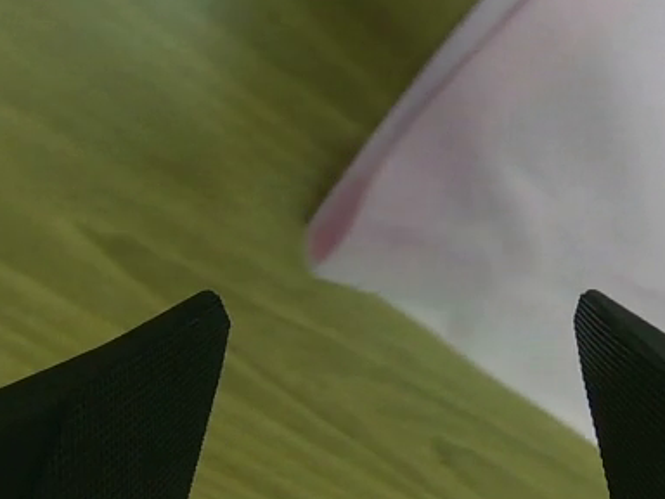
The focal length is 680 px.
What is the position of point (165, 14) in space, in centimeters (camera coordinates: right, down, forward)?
(-3.6, -5.1, 15.2)

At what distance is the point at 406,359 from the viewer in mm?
201

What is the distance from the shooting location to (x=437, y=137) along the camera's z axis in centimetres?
16.3

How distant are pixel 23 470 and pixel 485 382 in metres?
0.15

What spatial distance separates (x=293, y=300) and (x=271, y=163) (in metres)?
0.04

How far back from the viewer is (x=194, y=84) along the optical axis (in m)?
0.16

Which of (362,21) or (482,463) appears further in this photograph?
(482,463)

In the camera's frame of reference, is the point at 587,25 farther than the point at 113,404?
Yes

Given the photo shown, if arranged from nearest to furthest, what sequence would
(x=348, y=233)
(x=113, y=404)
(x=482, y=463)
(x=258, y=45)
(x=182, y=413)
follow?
(x=113, y=404)
(x=182, y=413)
(x=258, y=45)
(x=348, y=233)
(x=482, y=463)

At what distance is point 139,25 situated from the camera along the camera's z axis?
154mm

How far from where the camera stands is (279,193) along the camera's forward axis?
174 mm

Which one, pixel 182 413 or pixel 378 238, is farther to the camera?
pixel 378 238

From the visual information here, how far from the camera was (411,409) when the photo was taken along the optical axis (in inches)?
8.36

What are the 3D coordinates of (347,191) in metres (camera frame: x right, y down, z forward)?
(0.004, -0.015, 0.172)

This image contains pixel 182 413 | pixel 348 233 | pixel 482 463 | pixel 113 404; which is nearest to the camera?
pixel 113 404

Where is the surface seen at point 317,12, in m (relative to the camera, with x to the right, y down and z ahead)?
(-0.003, -0.052, 0.149)

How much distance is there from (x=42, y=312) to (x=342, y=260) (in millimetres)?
86

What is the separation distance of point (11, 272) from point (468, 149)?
4.97 inches

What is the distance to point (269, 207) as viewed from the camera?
177mm

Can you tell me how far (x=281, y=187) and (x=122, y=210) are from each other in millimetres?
42

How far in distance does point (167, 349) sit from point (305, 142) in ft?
0.21

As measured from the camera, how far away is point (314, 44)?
0.15 meters

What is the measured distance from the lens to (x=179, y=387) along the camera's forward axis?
0.13 m
